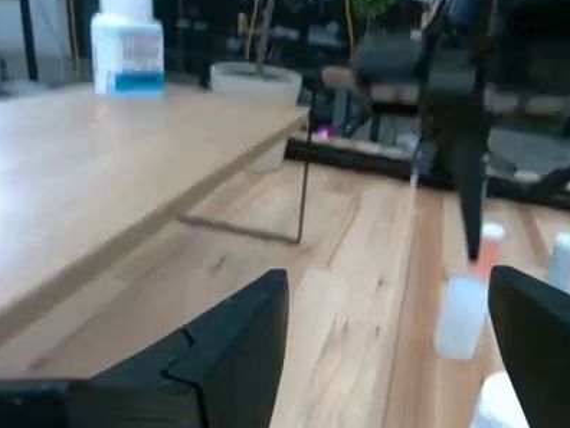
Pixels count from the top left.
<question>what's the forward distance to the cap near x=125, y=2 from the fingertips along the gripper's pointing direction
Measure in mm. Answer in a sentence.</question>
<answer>The approach-axis offset between the TCP and the cap near x=125, y=2 is 300 mm.</answer>
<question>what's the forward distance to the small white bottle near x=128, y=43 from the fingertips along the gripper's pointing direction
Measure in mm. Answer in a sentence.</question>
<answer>The approach-axis offset between the TCP and the small white bottle near x=128, y=43 is 298 mm.</answer>
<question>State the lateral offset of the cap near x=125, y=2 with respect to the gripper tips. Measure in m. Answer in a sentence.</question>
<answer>To line the gripper up with the cap near x=125, y=2, it needs to move 0.184 m to the left.</answer>
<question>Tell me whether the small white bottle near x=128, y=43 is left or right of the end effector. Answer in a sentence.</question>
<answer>To bring the tool in line with the small white bottle near x=128, y=43, nudge it left.</answer>
